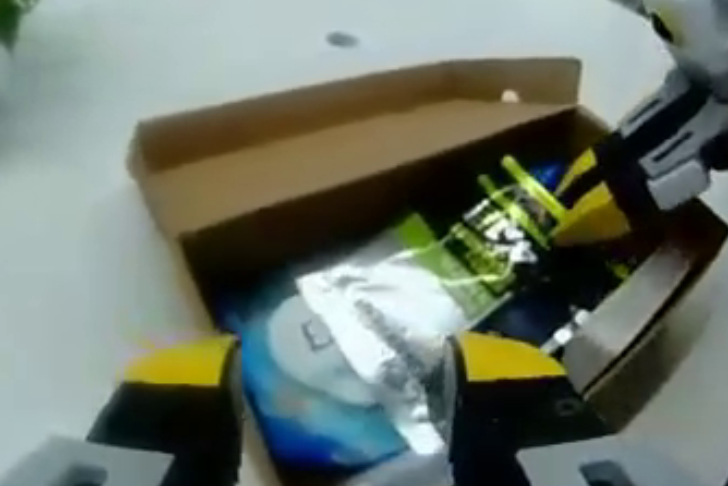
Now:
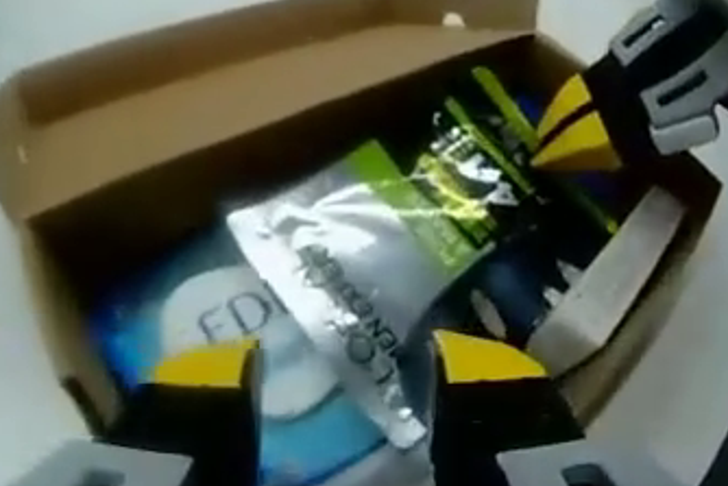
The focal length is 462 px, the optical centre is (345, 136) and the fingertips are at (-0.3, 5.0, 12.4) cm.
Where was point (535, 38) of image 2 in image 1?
[576, 111]
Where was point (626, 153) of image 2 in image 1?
[630, 211]
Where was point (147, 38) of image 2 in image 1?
[251, 103]
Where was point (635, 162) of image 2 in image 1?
[643, 214]
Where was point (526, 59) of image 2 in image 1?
[569, 130]
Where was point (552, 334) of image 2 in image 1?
[574, 347]
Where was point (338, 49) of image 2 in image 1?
[414, 118]
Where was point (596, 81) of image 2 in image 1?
[601, 151]
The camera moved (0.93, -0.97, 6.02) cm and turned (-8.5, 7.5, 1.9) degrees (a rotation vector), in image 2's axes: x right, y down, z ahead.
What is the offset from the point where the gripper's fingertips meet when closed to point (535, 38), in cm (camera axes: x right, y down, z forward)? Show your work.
In image 1: (576, 111)
Lens distortion: too large to triangulate
Depth by eye ~ 26.6 cm
Right of the camera ~ 11.8 cm
Down from the camera ~ -6.1 cm
From the fingertips = (right, down, depth) - fingertips = (11.8, -6.1, 26.6) - (-0.3, 5.0, 12.4) = (12.1, -11.1, 14.2) cm
Is that point where the fingertips would close? no
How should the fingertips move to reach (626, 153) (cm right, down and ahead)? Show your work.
In image 1: (630, 211)
Lens distortion: too large to triangulate
Depth by eye ~ 18.0 cm
Right of the camera ~ 12.6 cm
Down from the camera ~ 0.8 cm
From the fingertips = (right, down, depth) - fingertips = (12.6, 0.8, 18.0) - (-0.3, 5.0, 12.4) = (12.9, -4.2, 5.6) cm
Is that point where the fingertips would close? no
